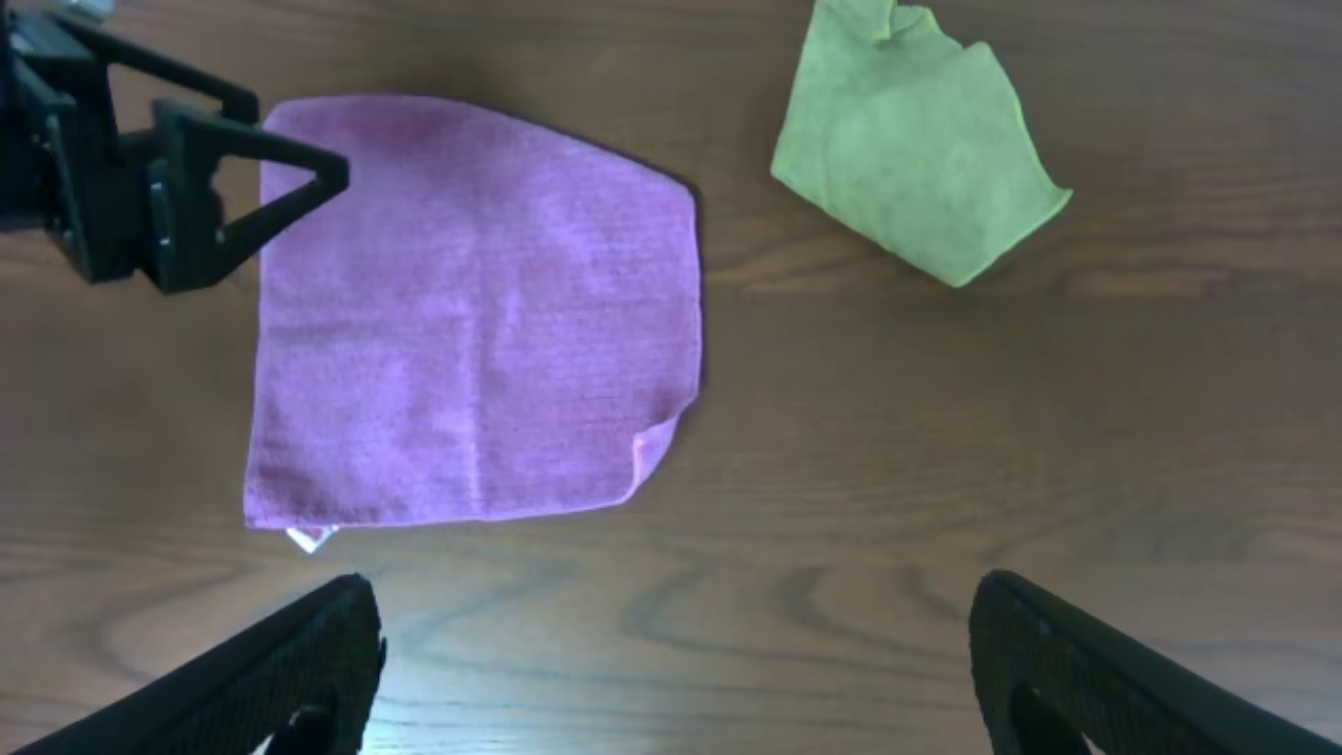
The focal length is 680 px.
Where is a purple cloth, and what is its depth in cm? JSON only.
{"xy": [477, 353], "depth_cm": 44.4}
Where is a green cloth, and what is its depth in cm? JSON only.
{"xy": [906, 154], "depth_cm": 45.1}
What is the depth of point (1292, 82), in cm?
50.1
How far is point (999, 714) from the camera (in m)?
0.088
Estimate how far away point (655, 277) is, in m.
0.458
